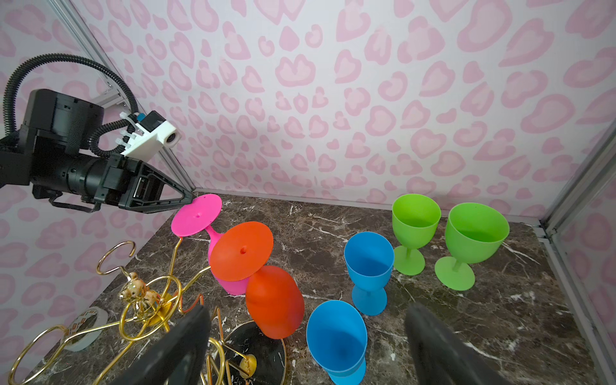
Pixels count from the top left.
In this image, the depth of the spot at x=475, y=42 is roughly 14.7 in.
Looking at the spot at x=200, y=314 and the spot at x=517, y=355, what sits nearer the lens is the spot at x=200, y=314.
The distance between the lens and the spot at x=240, y=320 is 19.7 in.
